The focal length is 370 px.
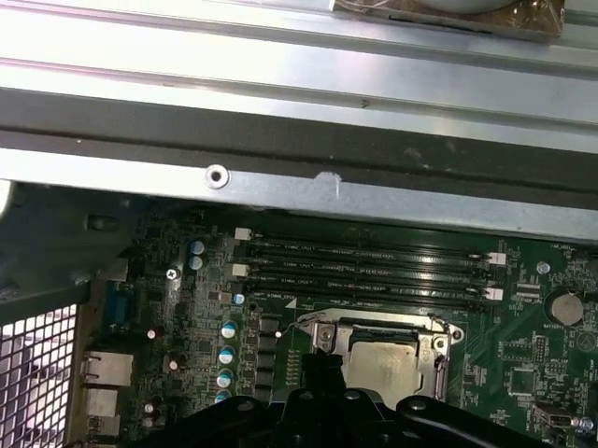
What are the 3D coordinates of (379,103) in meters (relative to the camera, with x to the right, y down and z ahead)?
(0.058, -0.087, 0.257)

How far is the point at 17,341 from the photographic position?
0.466 ft

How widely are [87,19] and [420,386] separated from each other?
0.319 meters

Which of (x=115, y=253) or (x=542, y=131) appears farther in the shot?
(x=542, y=131)

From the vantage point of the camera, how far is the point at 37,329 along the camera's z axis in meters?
0.154

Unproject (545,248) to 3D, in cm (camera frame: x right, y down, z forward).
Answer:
(15.7, 1.3, 23.2)

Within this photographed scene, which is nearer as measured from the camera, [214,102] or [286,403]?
[286,403]

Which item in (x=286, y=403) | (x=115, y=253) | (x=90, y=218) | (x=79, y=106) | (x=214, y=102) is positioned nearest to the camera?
(x=79, y=106)

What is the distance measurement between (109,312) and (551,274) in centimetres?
26.8

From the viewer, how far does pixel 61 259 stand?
0.128 meters

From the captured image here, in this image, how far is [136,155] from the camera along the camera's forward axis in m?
0.075

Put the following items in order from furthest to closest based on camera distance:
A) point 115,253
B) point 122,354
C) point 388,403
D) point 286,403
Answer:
point 388,403 > point 122,354 > point 115,253 > point 286,403

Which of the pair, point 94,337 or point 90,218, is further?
point 94,337

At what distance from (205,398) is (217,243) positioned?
9.3 cm

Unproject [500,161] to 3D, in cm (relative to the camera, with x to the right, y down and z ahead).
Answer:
(4.3, -1.4, 7.7)

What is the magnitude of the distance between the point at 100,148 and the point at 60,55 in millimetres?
229

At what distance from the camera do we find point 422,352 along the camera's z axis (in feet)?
0.718

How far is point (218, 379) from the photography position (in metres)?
0.212

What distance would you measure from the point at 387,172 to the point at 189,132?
0.041 meters

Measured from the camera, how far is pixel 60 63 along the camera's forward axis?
245mm

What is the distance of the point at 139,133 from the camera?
0.244 ft

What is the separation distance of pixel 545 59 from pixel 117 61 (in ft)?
0.978

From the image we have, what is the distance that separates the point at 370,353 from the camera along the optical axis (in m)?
0.217
